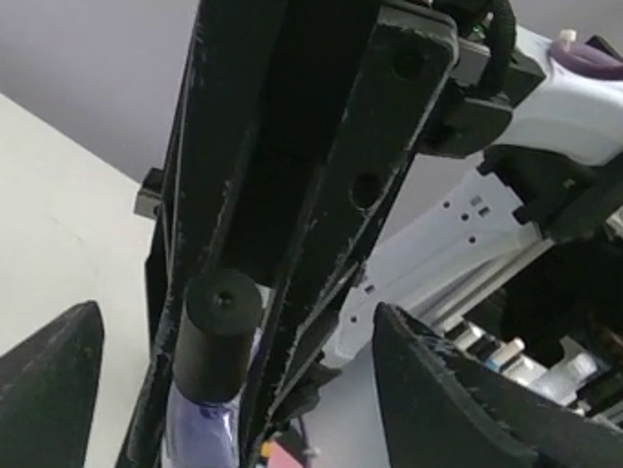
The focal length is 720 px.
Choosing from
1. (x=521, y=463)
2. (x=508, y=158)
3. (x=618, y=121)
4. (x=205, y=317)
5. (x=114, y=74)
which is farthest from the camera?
(x=114, y=74)

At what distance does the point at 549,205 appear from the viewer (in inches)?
20.62

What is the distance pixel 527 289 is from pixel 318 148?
2.14m

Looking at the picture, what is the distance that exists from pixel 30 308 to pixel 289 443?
284 mm

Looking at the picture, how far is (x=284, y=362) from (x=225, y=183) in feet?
0.16

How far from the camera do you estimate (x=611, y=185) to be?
1.635 ft

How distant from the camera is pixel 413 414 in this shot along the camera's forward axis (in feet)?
0.30

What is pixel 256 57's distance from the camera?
0.18 m

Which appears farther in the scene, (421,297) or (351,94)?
(421,297)

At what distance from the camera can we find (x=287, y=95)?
0.19 meters

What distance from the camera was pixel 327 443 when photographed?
28.79 inches

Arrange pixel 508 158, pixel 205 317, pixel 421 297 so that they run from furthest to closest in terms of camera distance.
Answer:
pixel 421 297 > pixel 508 158 > pixel 205 317

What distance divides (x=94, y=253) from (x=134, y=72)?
23.0 cm

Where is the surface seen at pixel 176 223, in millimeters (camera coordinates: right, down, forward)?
(-35, -3, 182)

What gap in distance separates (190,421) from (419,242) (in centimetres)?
43.1

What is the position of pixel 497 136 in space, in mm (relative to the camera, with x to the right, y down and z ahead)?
(81, -43, 323)

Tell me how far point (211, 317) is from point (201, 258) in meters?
0.05

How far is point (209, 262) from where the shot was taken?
0.18 metres

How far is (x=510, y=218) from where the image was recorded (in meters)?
0.53

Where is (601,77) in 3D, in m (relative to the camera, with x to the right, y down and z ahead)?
(0.166, -0.090, 0.428)

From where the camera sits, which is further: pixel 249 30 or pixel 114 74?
pixel 114 74

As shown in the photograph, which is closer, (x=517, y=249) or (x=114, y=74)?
(x=517, y=249)

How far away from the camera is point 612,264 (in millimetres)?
1953
